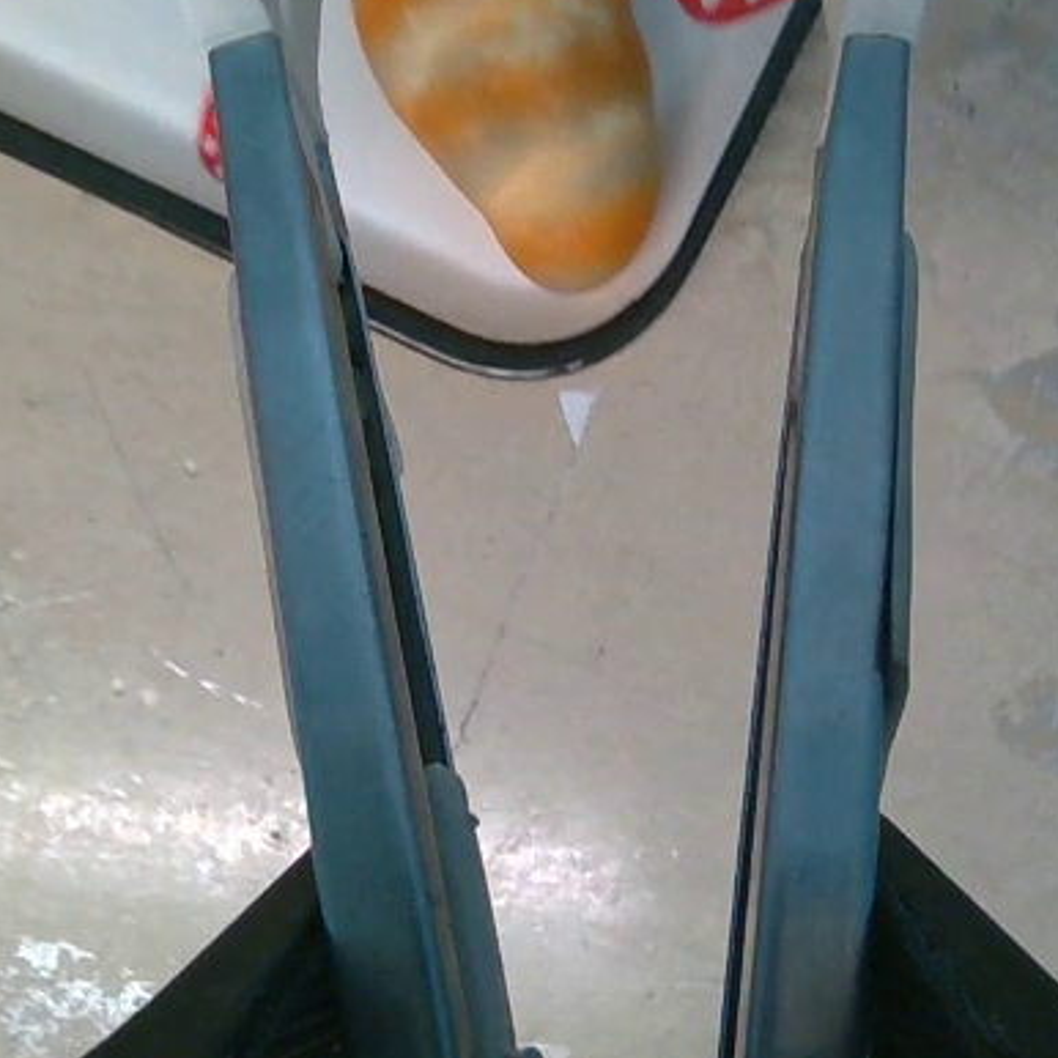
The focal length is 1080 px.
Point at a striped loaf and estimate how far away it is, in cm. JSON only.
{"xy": [497, 56], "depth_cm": 22.2}
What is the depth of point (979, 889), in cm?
28.2
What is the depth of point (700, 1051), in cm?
28.6
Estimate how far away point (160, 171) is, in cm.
25.9
